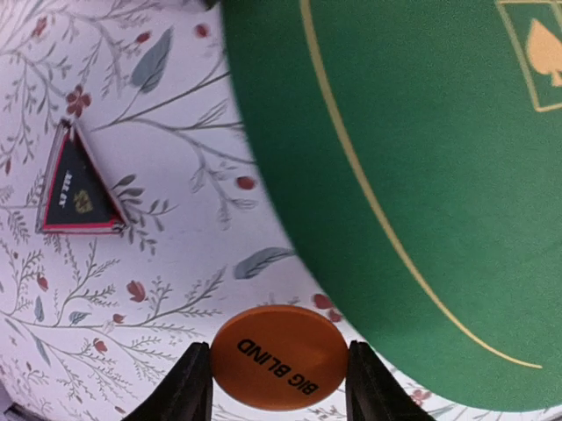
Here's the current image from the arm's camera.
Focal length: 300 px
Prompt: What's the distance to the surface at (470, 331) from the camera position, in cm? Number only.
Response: 11

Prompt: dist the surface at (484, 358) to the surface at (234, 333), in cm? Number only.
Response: 13

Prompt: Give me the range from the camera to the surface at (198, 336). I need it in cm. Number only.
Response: 13

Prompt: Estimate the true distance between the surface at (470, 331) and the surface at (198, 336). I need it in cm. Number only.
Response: 13

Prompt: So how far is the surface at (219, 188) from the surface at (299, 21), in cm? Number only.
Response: 8

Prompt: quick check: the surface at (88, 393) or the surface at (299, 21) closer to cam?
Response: surface at (299, 21)

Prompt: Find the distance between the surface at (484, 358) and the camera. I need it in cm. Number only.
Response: 11

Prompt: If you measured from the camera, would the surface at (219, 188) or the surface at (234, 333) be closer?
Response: surface at (234, 333)

